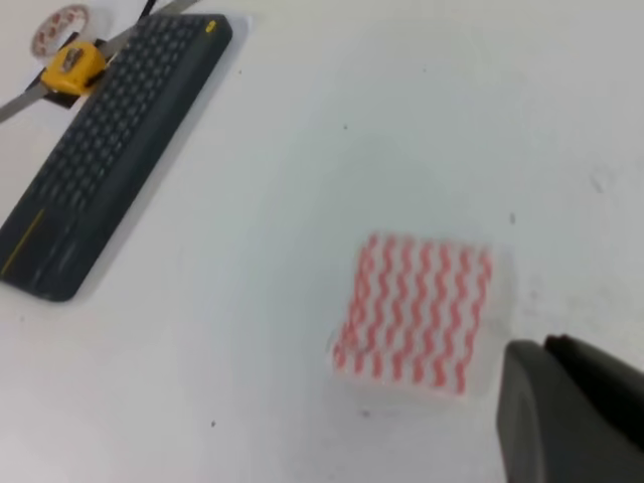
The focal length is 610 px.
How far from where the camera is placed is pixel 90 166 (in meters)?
0.585

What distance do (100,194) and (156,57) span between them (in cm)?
16.0

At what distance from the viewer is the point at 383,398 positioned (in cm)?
40.9

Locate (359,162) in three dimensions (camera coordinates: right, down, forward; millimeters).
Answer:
(40, -80, 503)

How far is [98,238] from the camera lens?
55.4cm

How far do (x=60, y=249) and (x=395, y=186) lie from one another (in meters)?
0.303

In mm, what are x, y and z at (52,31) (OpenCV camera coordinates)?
(-301, -266, 720)

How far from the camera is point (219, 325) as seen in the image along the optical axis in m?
0.480

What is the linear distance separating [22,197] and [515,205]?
457mm

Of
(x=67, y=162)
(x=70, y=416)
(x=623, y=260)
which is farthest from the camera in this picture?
(x=67, y=162)

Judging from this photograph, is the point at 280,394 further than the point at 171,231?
No

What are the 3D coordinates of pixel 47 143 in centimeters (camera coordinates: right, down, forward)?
(-27.9, -12.3, 65.4)

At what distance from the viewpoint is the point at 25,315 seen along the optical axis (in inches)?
21.91

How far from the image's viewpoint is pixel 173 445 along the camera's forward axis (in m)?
0.450

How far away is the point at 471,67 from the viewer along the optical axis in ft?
1.664

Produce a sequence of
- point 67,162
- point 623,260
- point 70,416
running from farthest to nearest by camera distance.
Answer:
point 67,162 > point 70,416 > point 623,260

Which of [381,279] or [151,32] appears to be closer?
[381,279]

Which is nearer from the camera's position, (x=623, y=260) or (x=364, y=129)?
(x=623, y=260)

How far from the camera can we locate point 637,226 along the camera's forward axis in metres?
0.405

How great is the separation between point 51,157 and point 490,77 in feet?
1.377

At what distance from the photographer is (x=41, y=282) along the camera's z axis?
54.3 cm

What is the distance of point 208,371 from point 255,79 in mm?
286
